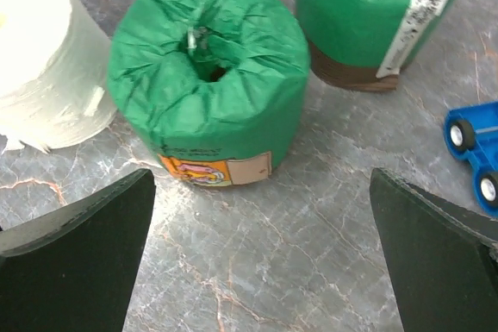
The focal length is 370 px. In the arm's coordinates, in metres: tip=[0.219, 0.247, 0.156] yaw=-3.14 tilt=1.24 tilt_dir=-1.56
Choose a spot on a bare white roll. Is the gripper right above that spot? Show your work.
Bare white roll: at (7, 47)
Spot straight below the gripper: (266, 221)
Offset right in the picture ~ -0.157 m
Offset up in the picture ~ 0.090 m
Picture right, in the arm's axes = (cos(yaw), sin(yaw)) = (cos(-3.14), sin(-3.14)) = (-1.000, -0.002)
Picture up, in the arm's axes = (-sin(yaw), cos(yaw)) = (0.002, -1.000)
Move = offset right * picture right + offset up * picture up = -0.157 * (-1.000, -0.002) + 0.090 * (0.002, -1.000) = (0.157, -0.090) m
Goal = tip + move = (0.219, 0.247) + (0.157, -0.090) = (0.376, 0.157) m
Distance to move = sqrt(0.157**2 + (-0.090)**2) = 0.181 m
Lined up (within 0.02 m)? 0.181 >= 0.02, so no
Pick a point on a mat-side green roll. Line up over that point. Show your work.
Mat-side green roll: at (209, 60)
Spot straight below the gripper: (266, 221)
Offset right in the picture ~ -0.033 m
Offset up in the picture ~ 0.080 m
Picture right, in the arm's axes = (cos(yaw), sin(yaw)) = (cos(-3.14), sin(-3.14)) = (-1.000, -0.002)
Picture up, in the arm's axes = (-sin(yaw), cos(yaw)) = (0.002, -1.000)
Move = offset right * picture right + offset up * picture up = -0.033 * (-1.000, -0.002) + 0.080 * (0.002, -1.000) = (0.033, -0.080) m
Goal = tip + move = (0.219, 0.247) + (0.033, -0.080) = (0.252, 0.167) m
Distance to move = sqrt(0.033**2 + (-0.080)**2) = 0.087 m
Lined up already (within 0.02 m)? 0.087 >= 0.02, so no
